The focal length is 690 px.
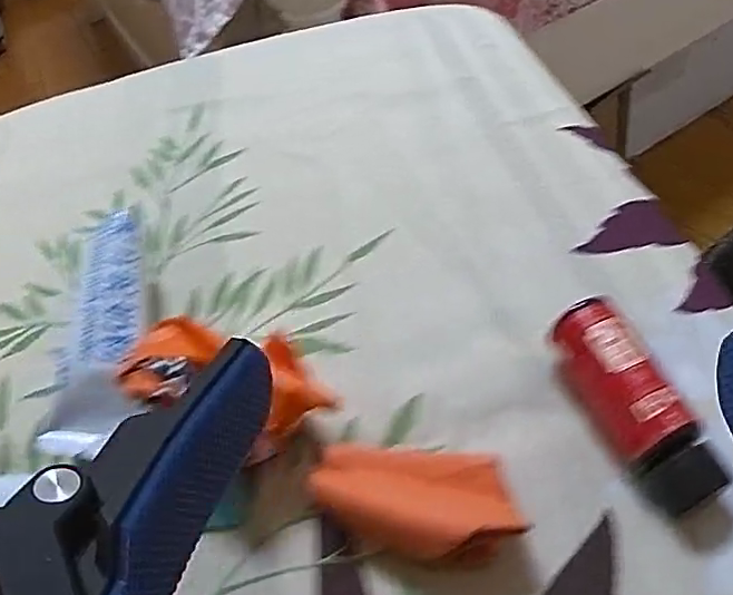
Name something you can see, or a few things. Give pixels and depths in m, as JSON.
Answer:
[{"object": "orange wrappers", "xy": [417, 491], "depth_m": 0.176}]

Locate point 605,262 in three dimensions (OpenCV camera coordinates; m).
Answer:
(0.087, -0.012, 0.240)

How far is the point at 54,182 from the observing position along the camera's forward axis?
12.84 inches

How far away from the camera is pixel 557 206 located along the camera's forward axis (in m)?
0.264

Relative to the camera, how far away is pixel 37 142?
0.358m

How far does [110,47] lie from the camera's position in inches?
76.24

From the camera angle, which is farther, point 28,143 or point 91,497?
point 28,143

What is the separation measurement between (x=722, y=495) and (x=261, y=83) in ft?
0.988

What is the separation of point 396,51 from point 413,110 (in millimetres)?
63

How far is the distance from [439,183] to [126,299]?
136mm

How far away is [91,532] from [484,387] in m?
0.152

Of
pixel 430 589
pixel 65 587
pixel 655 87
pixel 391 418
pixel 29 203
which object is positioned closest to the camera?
pixel 65 587

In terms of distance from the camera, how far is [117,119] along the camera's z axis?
358 millimetres

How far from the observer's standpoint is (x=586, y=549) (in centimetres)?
17.4

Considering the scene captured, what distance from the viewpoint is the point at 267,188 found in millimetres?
296

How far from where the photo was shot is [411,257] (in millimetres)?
256

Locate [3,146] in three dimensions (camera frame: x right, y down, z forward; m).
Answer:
(-0.220, -0.078, 0.362)

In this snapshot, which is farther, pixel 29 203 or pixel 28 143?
pixel 28 143
